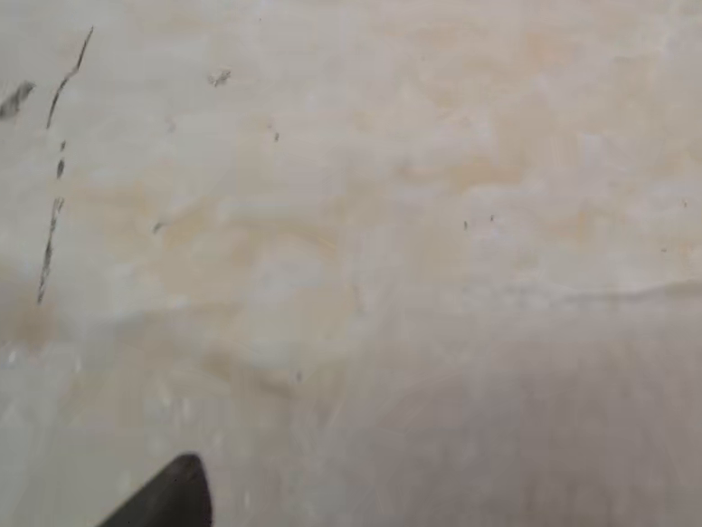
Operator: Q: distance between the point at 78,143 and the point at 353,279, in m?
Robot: 0.130 m
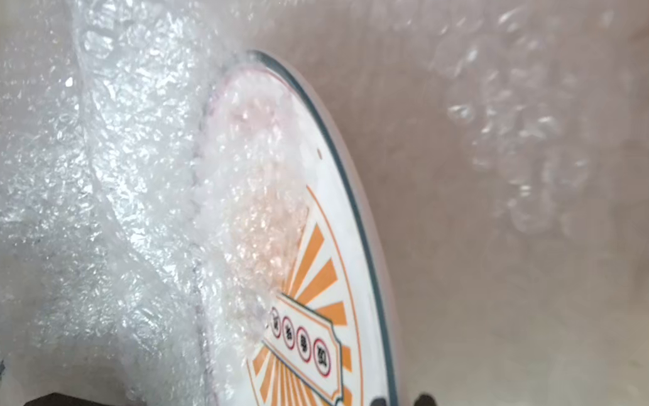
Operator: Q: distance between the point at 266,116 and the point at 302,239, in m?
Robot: 0.044 m
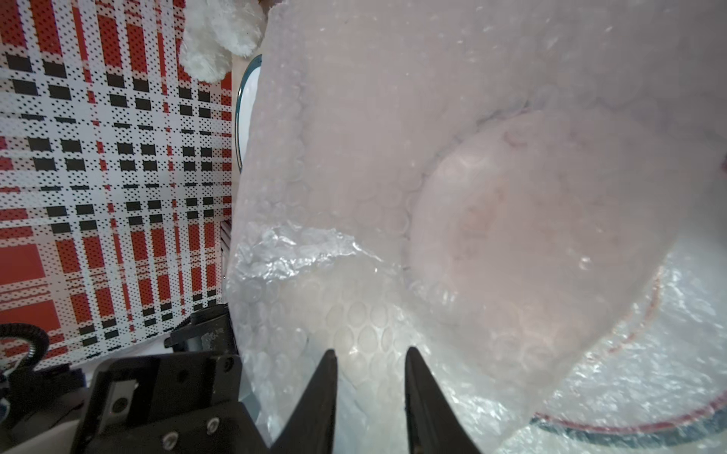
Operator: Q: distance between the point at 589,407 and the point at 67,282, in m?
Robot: 0.800 m
